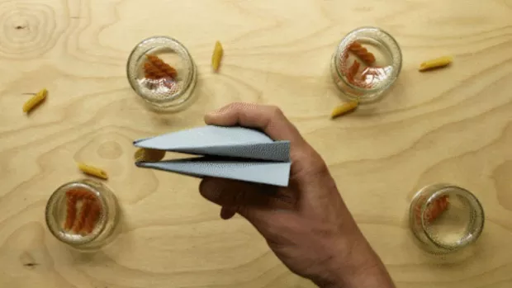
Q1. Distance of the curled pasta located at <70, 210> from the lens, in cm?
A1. It's roughly 73.6 cm from the lens.

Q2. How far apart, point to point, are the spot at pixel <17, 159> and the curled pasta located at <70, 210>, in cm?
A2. About 7.3 cm, straight-line.

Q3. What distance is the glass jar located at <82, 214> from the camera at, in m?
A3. I'd estimate 0.738 m.

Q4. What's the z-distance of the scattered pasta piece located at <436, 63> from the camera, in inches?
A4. Maybe 29.3 in.

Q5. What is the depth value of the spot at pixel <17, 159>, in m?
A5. About 0.743 m.

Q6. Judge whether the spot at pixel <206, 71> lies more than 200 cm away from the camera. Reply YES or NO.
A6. NO

